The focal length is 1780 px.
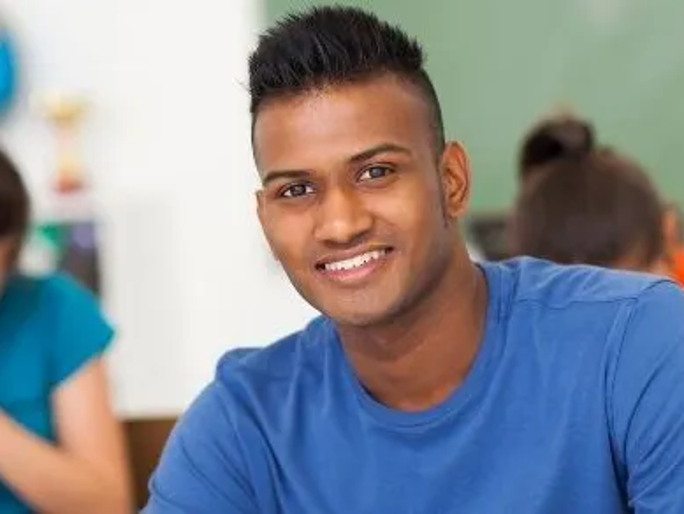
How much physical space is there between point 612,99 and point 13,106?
161 cm

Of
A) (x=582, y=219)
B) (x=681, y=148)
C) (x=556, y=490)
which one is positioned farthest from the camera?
(x=681, y=148)

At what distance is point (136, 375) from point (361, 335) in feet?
10.1

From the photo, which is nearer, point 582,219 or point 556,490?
point 556,490

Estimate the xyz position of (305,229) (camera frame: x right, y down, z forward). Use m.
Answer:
(-0.03, -0.02, 1.57)

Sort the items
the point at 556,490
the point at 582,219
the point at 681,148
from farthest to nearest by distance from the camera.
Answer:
the point at 681,148 > the point at 582,219 > the point at 556,490

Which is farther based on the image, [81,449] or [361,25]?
[81,449]

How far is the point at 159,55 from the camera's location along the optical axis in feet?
14.7

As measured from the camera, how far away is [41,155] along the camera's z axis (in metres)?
4.63

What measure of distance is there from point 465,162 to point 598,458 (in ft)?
0.99

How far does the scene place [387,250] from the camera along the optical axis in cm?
156

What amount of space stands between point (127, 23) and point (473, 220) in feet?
3.61

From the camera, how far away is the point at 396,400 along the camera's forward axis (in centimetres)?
164

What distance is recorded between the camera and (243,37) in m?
4.32

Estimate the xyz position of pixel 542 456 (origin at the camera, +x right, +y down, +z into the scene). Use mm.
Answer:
(173, 172, 1552)

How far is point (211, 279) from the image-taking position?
4488 mm

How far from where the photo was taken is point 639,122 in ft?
12.9

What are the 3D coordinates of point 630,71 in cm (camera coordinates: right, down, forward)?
(63, -40, 393)

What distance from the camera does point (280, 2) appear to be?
4208 millimetres

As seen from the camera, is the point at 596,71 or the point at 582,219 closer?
the point at 582,219

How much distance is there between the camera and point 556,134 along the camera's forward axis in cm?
231

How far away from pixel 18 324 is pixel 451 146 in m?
1.13

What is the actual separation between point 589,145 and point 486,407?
2.62ft
